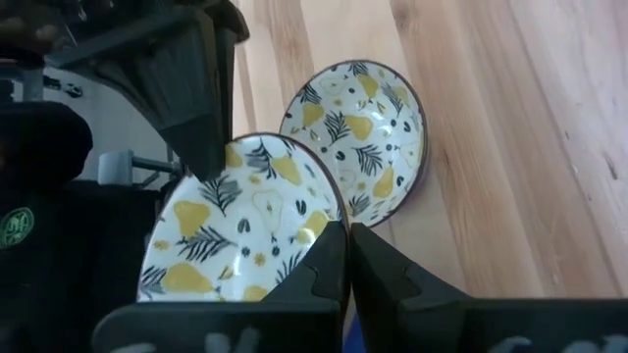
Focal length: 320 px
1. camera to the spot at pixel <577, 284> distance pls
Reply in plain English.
That's 0.183 meters.
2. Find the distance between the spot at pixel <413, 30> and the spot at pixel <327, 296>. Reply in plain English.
Just about 0.255 meters.
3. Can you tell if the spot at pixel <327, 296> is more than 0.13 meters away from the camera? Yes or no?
No.
